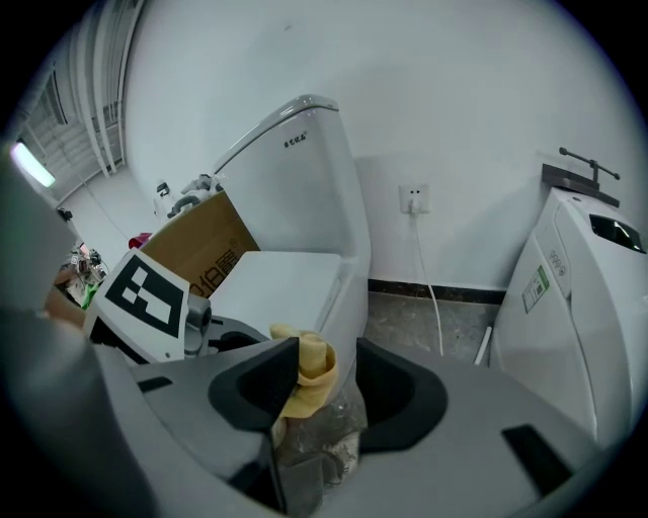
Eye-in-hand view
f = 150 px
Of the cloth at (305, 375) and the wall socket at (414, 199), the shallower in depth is the cloth.
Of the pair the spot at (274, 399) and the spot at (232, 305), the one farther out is the spot at (232, 305).
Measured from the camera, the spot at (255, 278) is 361 mm away.
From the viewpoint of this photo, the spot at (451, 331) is 476 mm away.
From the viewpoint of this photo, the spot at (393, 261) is 574 mm away.
